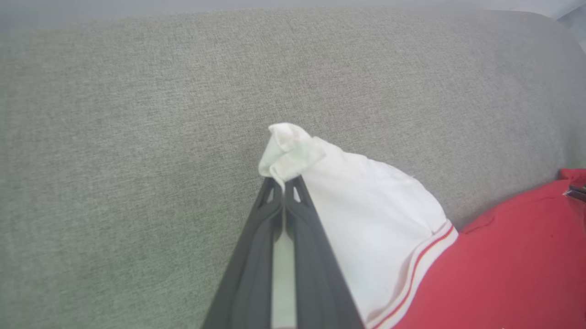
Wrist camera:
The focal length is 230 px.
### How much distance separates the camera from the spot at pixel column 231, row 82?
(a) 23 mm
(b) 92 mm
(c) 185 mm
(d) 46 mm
c

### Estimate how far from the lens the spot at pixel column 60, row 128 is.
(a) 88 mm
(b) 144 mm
b

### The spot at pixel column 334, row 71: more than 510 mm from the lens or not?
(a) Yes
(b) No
b

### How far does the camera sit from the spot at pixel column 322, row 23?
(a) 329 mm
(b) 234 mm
b

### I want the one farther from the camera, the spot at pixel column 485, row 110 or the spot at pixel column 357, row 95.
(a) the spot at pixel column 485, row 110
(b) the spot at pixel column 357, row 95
a

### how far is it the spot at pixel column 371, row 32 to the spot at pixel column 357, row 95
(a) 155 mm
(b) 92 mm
b

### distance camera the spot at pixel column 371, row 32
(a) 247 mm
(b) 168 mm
a

